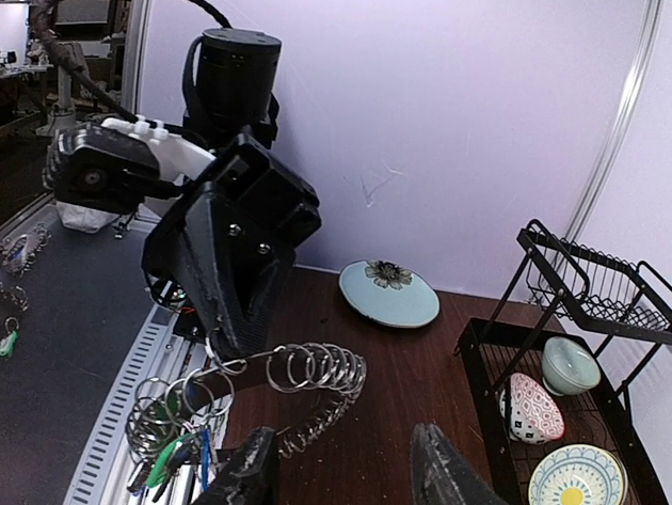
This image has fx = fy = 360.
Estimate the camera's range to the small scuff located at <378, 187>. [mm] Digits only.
713
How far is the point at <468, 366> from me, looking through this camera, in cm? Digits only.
53.4
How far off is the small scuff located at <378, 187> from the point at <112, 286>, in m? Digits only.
0.529
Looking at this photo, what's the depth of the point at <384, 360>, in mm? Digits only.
546
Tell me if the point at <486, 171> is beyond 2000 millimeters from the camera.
No
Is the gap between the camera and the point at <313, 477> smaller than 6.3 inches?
No
